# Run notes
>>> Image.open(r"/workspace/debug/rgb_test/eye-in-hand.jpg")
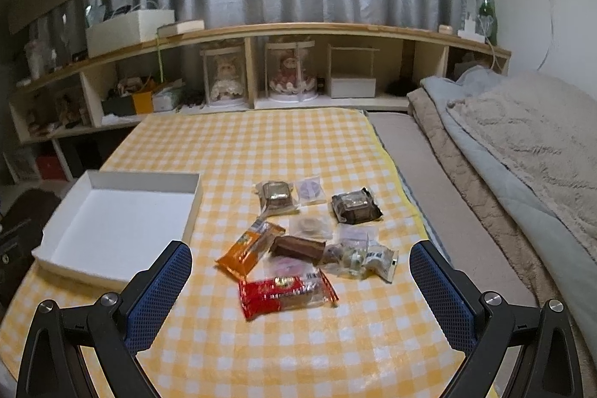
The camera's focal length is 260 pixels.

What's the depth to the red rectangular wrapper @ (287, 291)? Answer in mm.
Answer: I'd say 330 millimetres.
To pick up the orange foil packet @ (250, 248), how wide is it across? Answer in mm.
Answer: I'd estimate 48 millimetres.
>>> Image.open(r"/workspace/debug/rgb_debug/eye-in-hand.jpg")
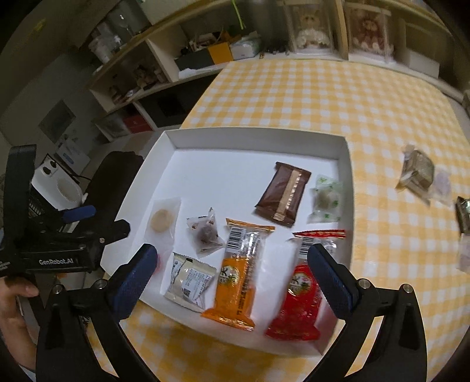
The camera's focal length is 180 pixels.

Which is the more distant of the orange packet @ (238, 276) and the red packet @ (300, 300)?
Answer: The orange packet is the farther one.
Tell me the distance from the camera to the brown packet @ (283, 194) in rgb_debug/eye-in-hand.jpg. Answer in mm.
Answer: 231 millimetres, roughly.
